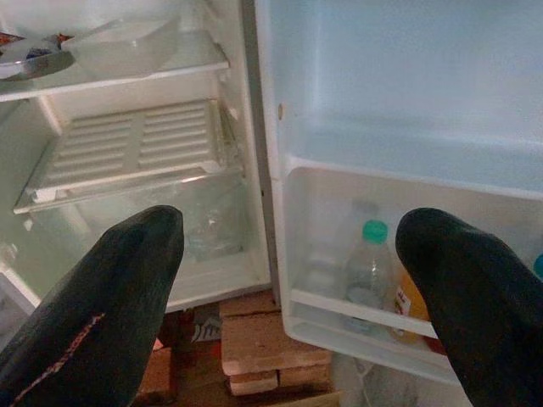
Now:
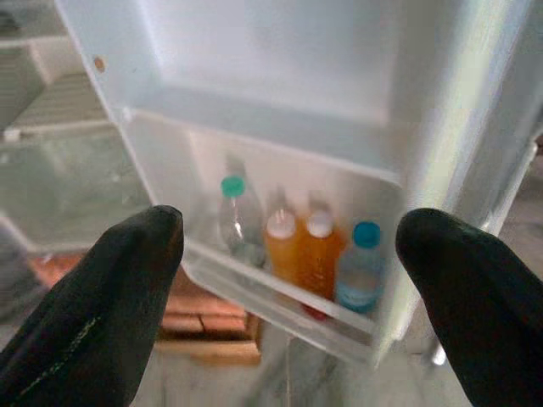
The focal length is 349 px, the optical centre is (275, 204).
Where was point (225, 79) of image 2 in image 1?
[400, 118]
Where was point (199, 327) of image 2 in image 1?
[276, 384]
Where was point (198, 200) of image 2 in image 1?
[309, 248]
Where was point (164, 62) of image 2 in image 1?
[318, 103]
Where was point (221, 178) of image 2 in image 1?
[339, 222]
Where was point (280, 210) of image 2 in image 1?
hidden
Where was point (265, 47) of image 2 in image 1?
[475, 85]
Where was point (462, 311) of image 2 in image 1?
on the gripper
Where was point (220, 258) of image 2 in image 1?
[354, 310]
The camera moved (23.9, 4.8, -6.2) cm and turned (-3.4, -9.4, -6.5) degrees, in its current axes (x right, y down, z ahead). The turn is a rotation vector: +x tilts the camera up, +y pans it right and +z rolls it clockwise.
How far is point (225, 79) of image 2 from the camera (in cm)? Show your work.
Same point in image 1: (400, 118)
Lens distortion: small
Corrected for the turn = (400, 118) rotated by (3.4, 9.4, 6.5) degrees = (483, 107)
Shift in x = 483 − 225 = 258 px
Pixels from centre = 483 − 275 = 208 px
Depth = (focal length × move right − pixels from centre × move ahead) / shift = (349 × 23.9 − 208 × (-6.2)) / 258 = (8341.1 − (-1289.6)) / 258 = 9630.7 / 258 = 37.3 cm
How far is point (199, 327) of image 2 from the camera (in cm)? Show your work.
Same point in image 1: (276, 384)
Lens distortion: small
Corrected for the turn = (276, 384) rotated by (3.4, 9.4, 6.5) degrees = (314, 362)
Shift in x = 314 − 199 = 115 px
Pixels from centre = 314 − 275 = 39 px
Depth = (focal length × move right − pixels from centre × move ahead) / shift = (349 × 23.9 − 39 × (-6.2)) / 115 = (8341.1 − (-241.8)) / 115 = 8582.9 / 115 = 74.6 cm
